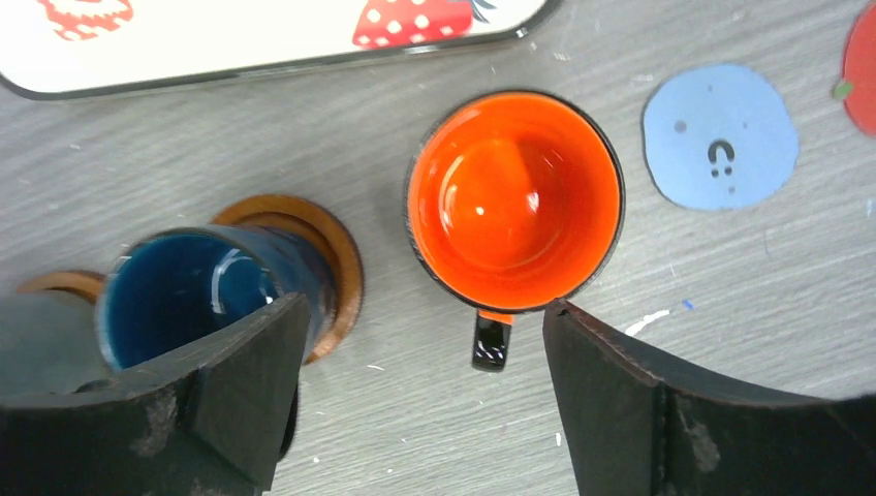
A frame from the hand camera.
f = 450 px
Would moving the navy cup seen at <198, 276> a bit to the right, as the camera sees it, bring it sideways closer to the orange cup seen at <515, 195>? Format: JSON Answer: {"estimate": "yes"}
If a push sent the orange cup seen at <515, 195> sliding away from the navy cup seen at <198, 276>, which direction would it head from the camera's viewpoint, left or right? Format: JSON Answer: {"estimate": "right"}
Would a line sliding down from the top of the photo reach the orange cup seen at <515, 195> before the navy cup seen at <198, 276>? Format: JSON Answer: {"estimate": "yes"}
